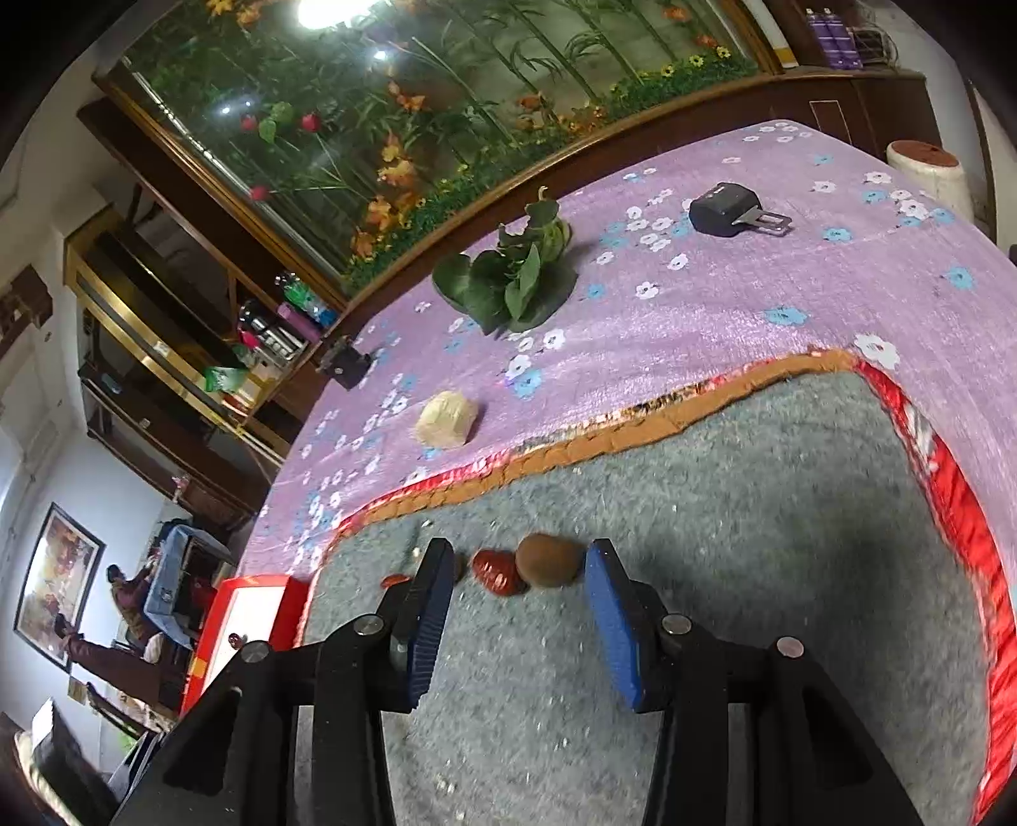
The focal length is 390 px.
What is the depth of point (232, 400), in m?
1.765
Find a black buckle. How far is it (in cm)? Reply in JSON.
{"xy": [731, 210], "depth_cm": 21.8}
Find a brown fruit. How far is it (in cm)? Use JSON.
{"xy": [548, 560], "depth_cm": 15.3}
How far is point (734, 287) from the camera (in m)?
0.203
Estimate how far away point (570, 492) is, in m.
0.189
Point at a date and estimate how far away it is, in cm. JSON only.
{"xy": [498, 570], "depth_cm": 17.2}
